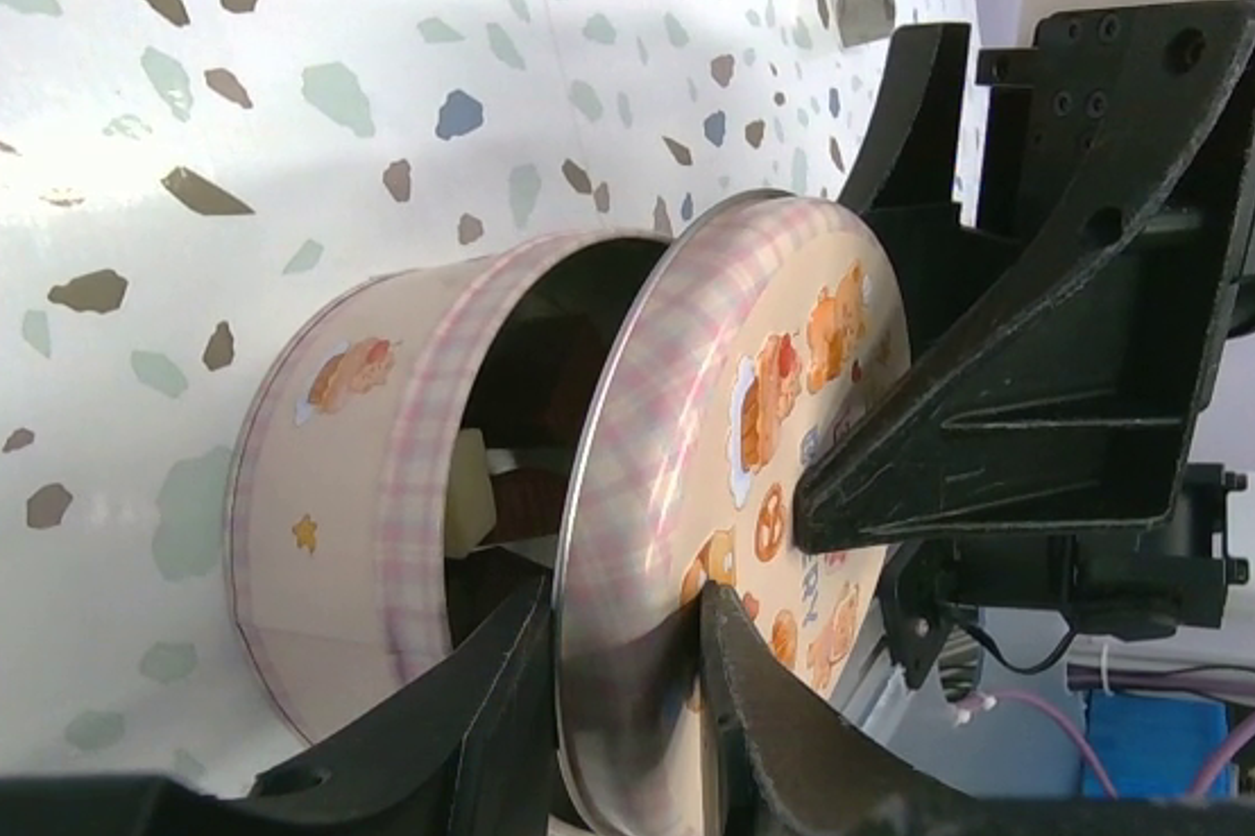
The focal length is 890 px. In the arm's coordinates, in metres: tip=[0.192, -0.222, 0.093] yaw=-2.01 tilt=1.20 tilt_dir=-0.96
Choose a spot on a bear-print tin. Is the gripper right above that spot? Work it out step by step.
Bear-print tin: at (762, 336)
Where the gripper would land: (328, 579)
Offset right in the picture ≈ 0.009 m
Offset up in the picture ≈ 0.043 m
Picture right, in the arm's axes = (cos(yaw), sin(yaw)) = (cos(-2.01), sin(-2.01)) = (-0.425, -0.905)
Picture up, in the arm's axes = (-sin(yaw), cos(yaw)) = (0.905, -0.425)
Move = offset right × picture right + offset up × picture up = 0.009 × (-0.425, -0.905) + 0.043 × (0.905, -0.425) = (0.035, -0.026) m
New position = tip + move = (0.192, -0.222) + (0.035, -0.026) = (0.227, -0.248) m
Distance to move = √(0.035² + (-0.026)²) = 0.044 m
Lined up (within 0.02 m)? 0.044 ≥ 0.02, so no
